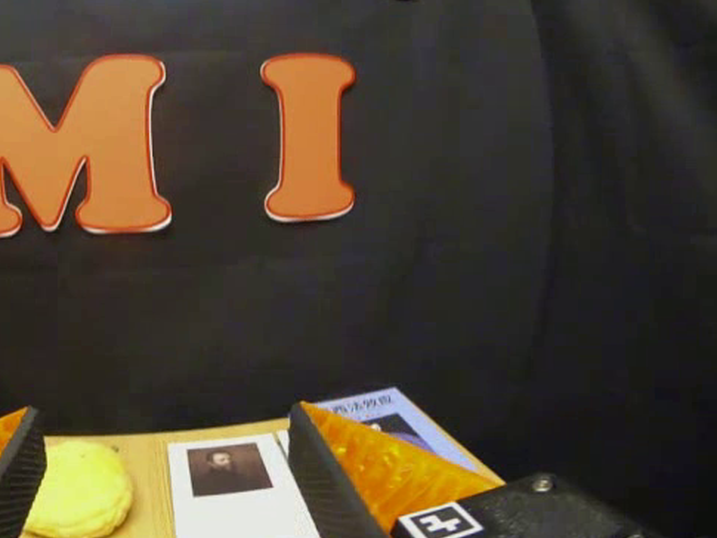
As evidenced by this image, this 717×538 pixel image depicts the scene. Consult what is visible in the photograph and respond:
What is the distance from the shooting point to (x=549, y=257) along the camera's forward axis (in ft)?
3.193

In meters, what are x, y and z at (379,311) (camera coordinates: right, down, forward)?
(0.038, 0.081, 0.824)

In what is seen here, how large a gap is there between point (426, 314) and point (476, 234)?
182 mm

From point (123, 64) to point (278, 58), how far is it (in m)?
0.230

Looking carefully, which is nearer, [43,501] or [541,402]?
[43,501]

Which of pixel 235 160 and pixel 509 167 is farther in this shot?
pixel 509 167

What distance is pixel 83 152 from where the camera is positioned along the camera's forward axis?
0.568m

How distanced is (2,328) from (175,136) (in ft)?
1.423

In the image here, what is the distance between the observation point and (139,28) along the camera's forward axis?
0.557 m

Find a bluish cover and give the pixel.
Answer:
[391, 417]

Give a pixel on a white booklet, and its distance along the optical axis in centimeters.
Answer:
(238,497), 52.6 centimeters

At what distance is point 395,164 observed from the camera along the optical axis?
30.22 inches

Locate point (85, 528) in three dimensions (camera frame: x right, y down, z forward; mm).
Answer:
(-249, 337, 394)

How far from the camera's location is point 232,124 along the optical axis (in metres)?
0.645

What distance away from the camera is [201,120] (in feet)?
2.052

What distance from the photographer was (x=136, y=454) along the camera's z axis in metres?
0.610

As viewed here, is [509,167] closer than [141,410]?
No

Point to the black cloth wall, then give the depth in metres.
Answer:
(123, 311), 0.652 metres

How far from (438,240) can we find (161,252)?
45.9cm

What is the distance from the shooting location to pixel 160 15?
0.563 metres
